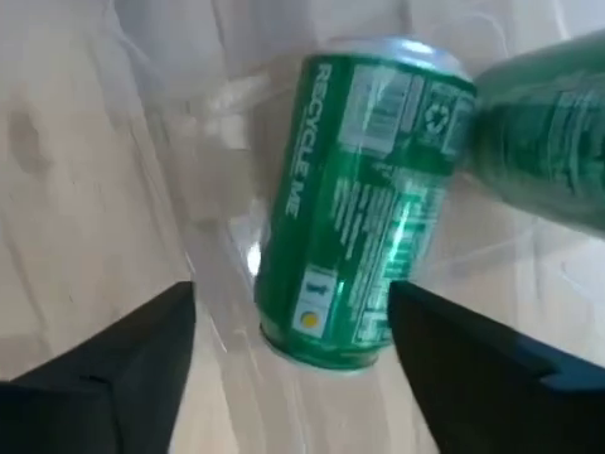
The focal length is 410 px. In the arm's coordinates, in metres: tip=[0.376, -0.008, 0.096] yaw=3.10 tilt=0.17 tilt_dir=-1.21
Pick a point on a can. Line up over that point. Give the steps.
Can: pixel (383, 107)
Going straight down, the gripper lands at: (295, 259)
Error right in the picture ≈ 0.028 m
Error up in the picture ≈ 0.052 m
Picture right, in the arm's axes = (cos(yaw), sin(yaw)) = (cos(3.10), sin(3.10)) = (-0.999, 0.042)
Picture up, in the arm's axes = (-sin(yaw), cos(yaw)) = (-0.042, -0.999)
Move = error right × picture right + error up × picture up = 0.028 × (-0.999, 0.042) + 0.052 × (-0.042, -0.999) = (-0.030, -0.051) m
Goal = tip + move = (0.376, -0.008) + (-0.030, -0.051) = (0.346, -0.059) m
Distance to move = √((-0.030)² + (-0.051)²) = 0.059 m
Lined up before the move (within 0.02 m)? 0.059 ≥ 0.02, so no
